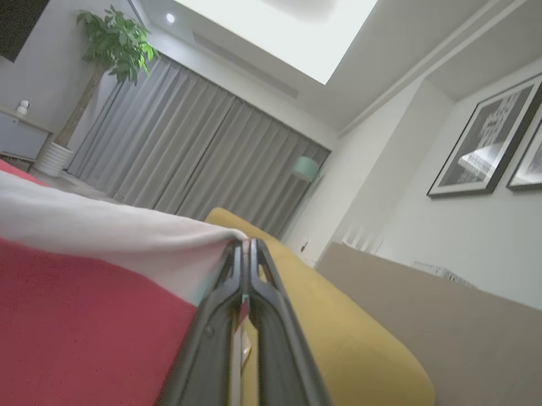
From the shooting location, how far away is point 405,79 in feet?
7.58

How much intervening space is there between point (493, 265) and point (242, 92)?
3.52m

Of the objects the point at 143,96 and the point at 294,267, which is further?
the point at 143,96

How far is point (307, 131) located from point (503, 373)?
3.66 metres

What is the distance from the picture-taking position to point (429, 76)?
1.98 metres

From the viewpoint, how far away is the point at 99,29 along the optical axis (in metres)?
2.78

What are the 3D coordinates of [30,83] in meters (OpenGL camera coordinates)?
(-2.315, 1.165, -2.497)

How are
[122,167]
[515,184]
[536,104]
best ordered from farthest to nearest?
[122,167]
[536,104]
[515,184]

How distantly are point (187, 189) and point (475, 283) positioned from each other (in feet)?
11.04

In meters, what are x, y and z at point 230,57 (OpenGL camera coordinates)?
(-0.529, 1.872, -3.696)

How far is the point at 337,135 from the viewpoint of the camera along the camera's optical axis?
399.0 centimetres

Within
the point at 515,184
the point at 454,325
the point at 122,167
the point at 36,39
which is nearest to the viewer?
the point at 454,325

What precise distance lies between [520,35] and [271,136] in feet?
9.15

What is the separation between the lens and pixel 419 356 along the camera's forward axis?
2.399ft

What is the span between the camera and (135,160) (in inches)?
146.34

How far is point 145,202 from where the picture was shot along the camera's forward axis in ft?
12.01

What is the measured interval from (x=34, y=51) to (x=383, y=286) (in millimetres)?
3365

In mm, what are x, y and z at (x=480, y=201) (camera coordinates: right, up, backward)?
(901, 3, -1275)

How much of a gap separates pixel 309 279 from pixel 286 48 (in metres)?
2.70

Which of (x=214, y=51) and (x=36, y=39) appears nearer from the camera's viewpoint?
(x=36, y=39)

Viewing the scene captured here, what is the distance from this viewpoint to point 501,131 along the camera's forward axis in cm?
136.1

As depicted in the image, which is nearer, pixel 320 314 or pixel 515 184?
pixel 320 314

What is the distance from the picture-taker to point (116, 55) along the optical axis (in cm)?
293.1
